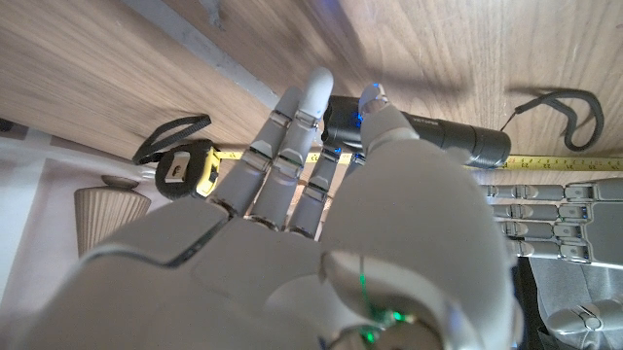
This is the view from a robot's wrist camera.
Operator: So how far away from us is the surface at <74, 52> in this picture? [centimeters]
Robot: Approx. 13.7cm.
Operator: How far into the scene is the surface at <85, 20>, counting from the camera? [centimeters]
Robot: Approx. 11.9cm.
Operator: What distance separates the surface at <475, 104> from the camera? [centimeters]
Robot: Approx. 15.0cm.
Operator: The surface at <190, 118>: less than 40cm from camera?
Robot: Yes.
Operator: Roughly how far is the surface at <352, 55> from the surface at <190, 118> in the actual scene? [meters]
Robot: Approx. 0.139m.
